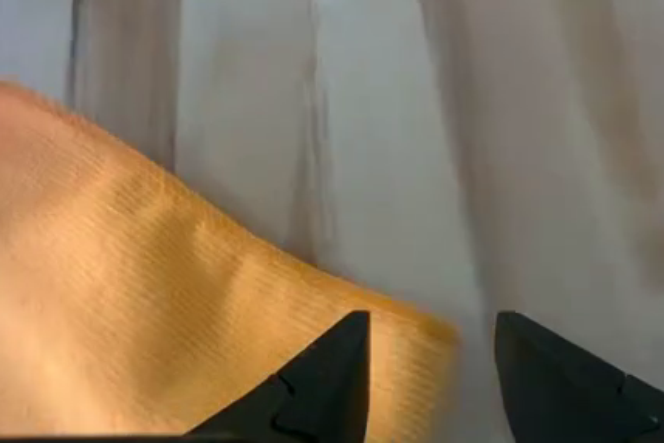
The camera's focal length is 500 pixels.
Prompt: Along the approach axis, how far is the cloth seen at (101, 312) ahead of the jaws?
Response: 0.031 m

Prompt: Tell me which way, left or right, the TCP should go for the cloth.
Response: left

